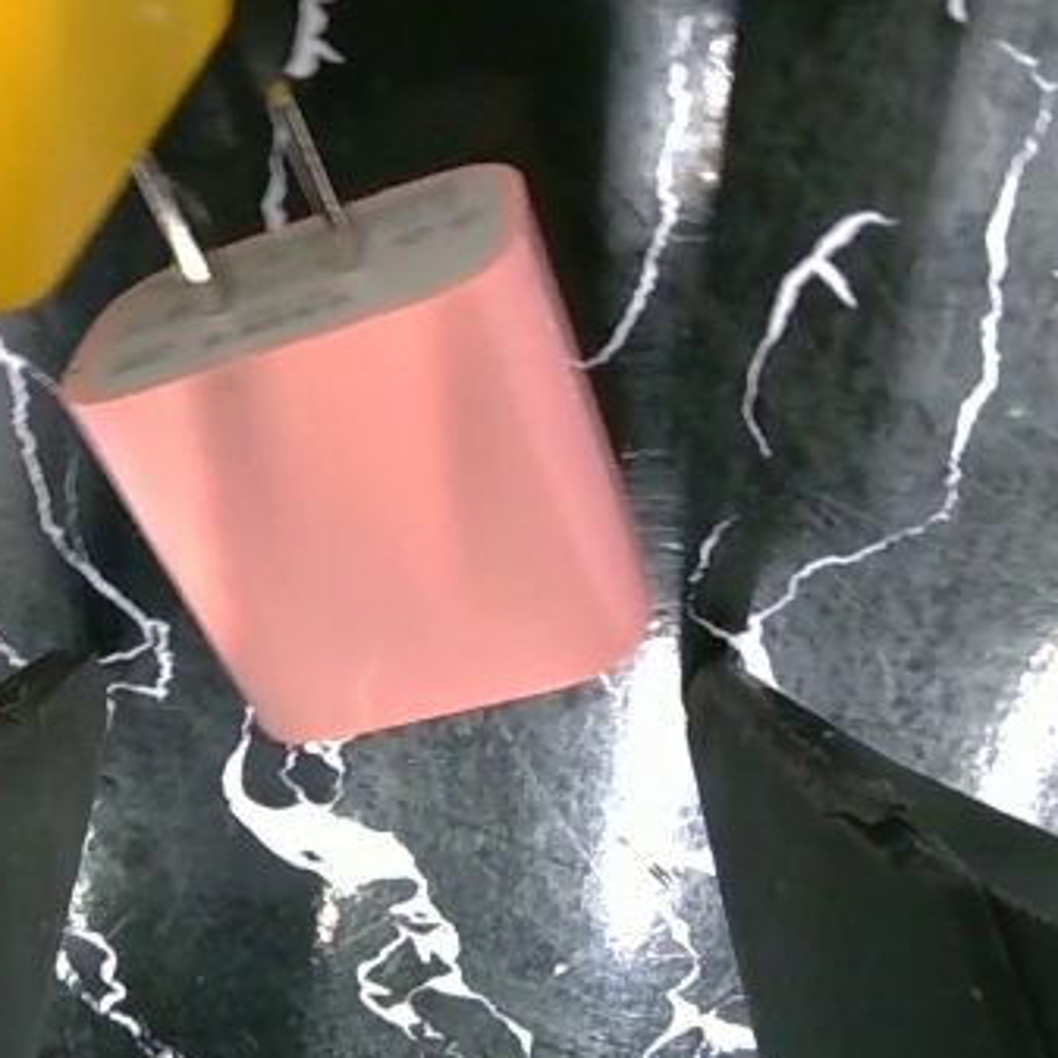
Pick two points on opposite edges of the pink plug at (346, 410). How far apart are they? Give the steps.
True size ~ 4.2 cm
Edge pixels: (117, 487), (573, 335)
Size in pixels = sqrt((573 - 117)**2 + (487 - 335)**2) = 481 px
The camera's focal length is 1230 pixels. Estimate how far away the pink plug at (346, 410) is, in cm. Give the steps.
Depth = focal length * true size / size in pixels = 1230 * 4.2 / 481 = 10.7 cm
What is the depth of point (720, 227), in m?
0.116
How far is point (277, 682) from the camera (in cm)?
12.4
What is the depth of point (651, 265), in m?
0.118
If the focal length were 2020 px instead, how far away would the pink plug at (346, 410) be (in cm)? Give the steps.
Depth = focal length * true size / size in pixels = 2020 * 4.2 / 481 = 17.6 cm
